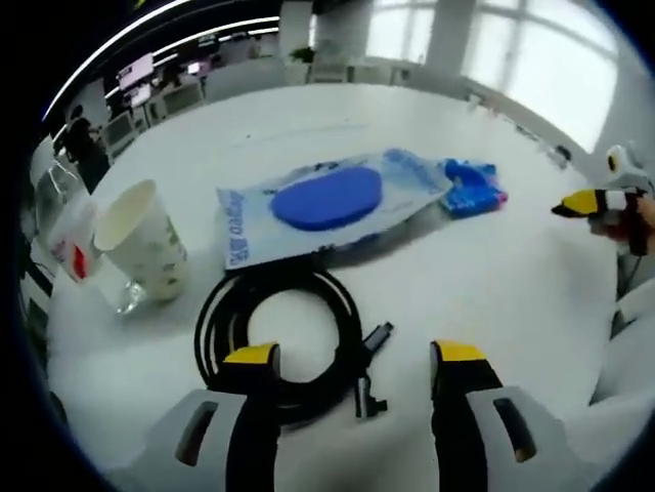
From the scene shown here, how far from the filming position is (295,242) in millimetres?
166

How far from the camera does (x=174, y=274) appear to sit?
0.127 meters

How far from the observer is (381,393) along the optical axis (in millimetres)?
115

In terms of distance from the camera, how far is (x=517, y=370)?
0.391 ft

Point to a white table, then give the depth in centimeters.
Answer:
(307, 113), 41.5 centimeters

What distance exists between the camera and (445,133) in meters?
0.415

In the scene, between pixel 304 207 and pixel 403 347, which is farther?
pixel 304 207

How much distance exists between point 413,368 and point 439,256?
103 mm

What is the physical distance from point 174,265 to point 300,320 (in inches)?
4.22

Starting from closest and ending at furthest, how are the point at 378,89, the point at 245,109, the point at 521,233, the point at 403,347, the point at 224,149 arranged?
1. the point at 403,347
2. the point at 521,233
3. the point at 224,149
4. the point at 245,109
5. the point at 378,89

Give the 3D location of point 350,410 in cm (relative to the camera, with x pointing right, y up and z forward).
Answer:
(0.0, -9.6, 10.7)

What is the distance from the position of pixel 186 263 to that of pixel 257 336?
0.088 m

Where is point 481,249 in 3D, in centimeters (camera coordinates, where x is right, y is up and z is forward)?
(13.7, 0.3, 19.7)

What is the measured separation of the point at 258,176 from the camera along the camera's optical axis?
0.799 ft

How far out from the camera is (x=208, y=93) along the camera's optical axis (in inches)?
29.25

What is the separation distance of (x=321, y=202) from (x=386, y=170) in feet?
0.271

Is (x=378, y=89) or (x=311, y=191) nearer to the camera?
(x=311, y=191)

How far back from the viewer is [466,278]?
174 millimetres
